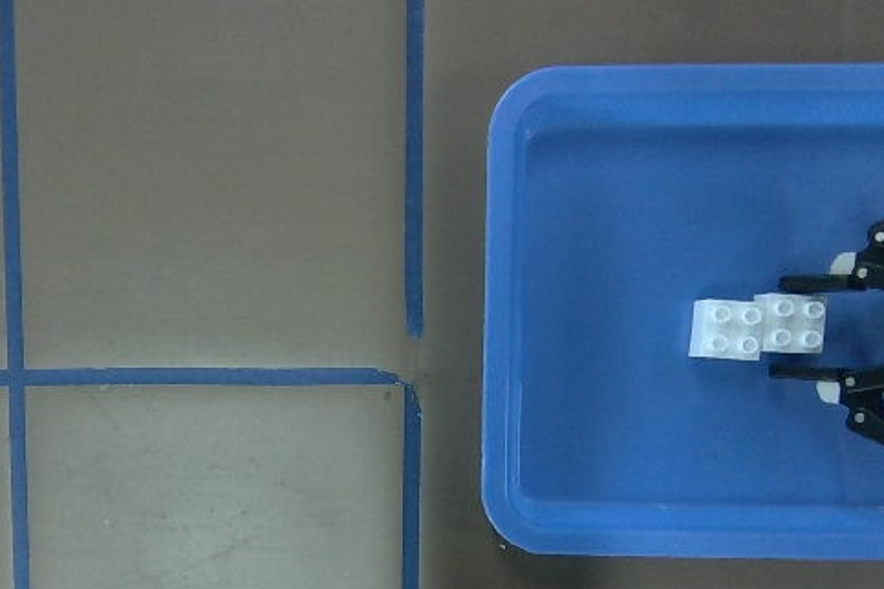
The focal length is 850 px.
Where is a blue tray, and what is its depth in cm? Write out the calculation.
Location: (654, 191)
Endpoints: (695, 66), (695, 555)
Size in the image = 555 - 66 = 489 px
Physical size: about 26.6 cm
Distance from the camera = focal length * physical size / size in the image = 850 * 26.6 / 489 = 46.2 cm
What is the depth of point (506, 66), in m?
0.488
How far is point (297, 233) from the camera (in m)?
0.503
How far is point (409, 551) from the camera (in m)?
0.514
